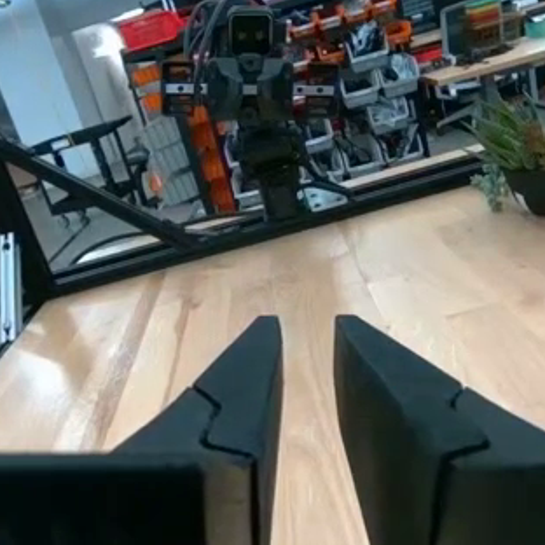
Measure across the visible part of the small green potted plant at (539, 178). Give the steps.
Actual span ≈ 9.2 cm
Endpoints: (537, 213), (543, 121)
Apparent span = √((543 - 537)² + (213 - 121)²) = 92 px
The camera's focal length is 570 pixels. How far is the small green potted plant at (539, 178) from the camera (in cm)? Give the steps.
Depth = focal length · actual span / apparent span = 570 · 9.2 / 92 = 57.0 cm
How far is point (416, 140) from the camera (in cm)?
229.0
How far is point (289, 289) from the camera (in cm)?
59.2
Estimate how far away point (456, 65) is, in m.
2.394
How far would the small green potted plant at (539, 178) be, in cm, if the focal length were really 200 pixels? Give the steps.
Depth = focal length · actual span / apparent span = 200 · 9.2 / 92 = 20.0 cm
